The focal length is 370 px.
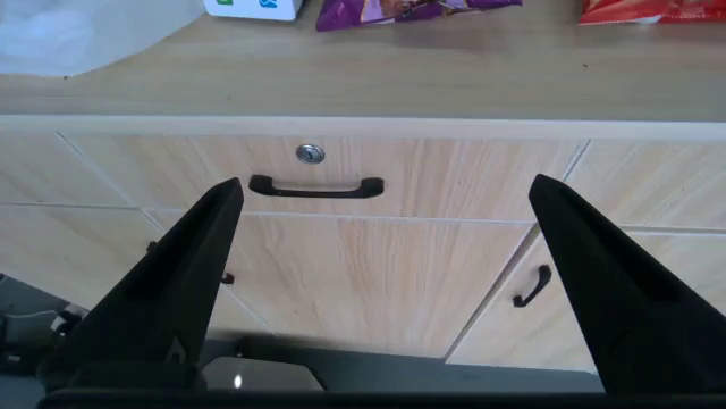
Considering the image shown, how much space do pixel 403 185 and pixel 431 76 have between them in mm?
109

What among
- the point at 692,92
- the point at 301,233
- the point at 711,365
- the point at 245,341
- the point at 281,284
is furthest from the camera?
the point at 245,341

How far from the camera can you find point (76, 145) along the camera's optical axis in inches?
13.01

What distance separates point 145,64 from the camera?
0.315m

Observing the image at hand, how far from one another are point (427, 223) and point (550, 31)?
0.227 meters

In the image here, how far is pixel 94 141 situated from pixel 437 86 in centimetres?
29.9

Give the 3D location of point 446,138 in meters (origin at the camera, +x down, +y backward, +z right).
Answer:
(-0.055, -0.302, 0.070)

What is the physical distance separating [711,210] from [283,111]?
456 mm

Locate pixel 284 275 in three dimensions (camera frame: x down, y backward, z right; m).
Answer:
(0.118, -0.615, -0.128)

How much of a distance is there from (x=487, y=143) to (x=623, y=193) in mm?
174

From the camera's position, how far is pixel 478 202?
39.1cm

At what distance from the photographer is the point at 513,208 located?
0.397 meters

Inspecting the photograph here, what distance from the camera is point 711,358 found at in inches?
2.49

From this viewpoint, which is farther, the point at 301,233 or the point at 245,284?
the point at 245,284

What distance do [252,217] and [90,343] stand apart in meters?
0.380

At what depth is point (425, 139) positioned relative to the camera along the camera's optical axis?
304 millimetres

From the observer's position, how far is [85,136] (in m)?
0.319

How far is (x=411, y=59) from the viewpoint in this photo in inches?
12.15

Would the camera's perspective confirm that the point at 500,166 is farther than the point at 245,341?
No

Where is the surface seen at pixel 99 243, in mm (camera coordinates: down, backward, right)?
(58, -547, -391)

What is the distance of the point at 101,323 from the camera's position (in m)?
0.068

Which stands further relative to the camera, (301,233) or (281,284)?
(281,284)

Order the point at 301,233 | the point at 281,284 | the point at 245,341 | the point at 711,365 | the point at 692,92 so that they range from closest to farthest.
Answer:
the point at 711,365 < the point at 692,92 < the point at 301,233 < the point at 281,284 < the point at 245,341
